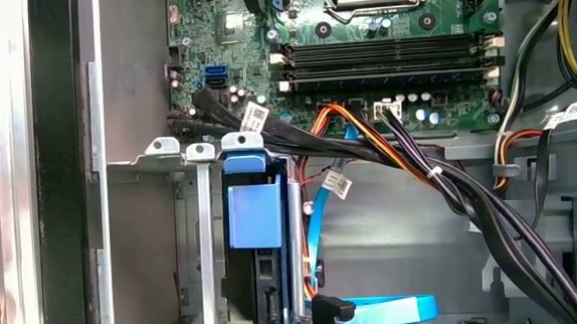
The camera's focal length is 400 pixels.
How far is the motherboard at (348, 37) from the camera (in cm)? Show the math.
Real size ~ 23.8 cm
Edges: (169, 37), (502, 37)
Size in pixels = 502 - 169 = 333 px
Depth = focal length * real size / size in pixels = 400 * 23.8 / 333 = 28.6 cm
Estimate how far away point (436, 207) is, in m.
0.305
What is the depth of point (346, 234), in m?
0.314
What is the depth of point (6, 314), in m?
0.354
